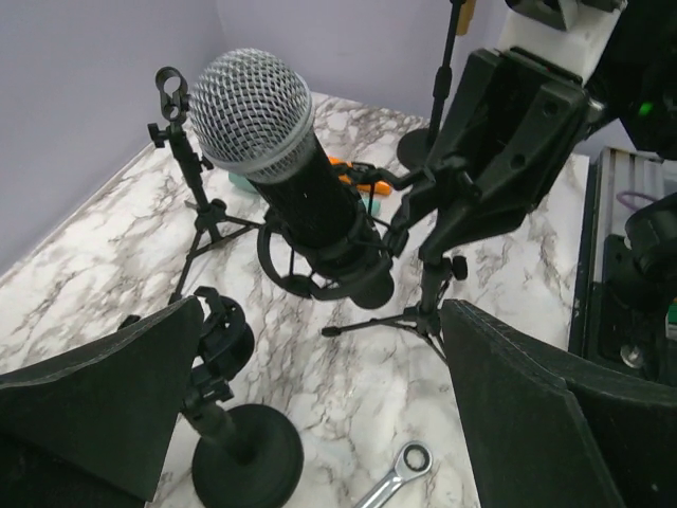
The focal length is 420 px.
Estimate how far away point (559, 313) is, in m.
0.516
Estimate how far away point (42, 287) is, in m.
0.550
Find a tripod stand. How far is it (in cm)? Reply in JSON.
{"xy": [450, 269], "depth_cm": 30.6}
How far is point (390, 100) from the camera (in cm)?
79.4
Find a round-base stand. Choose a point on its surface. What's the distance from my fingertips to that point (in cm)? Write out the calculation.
Where the fingertips would meet: pixel (323, 311), depth ≈ 14.9 cm
Round-base stand: pixel (261, 481), depth ≈ 39.5 cm
Forward = object depth − fingertip depth = 39.5 − 14.9 = 24.6 cm
Right of the fingertips ≈ -7.0 cm
Down from the fingertips ≈ 19.4 cm
Total distance = √(forward² + right² + down²) = √(24.6² + (-7.0)² + 19.4²) = 32.1 cm
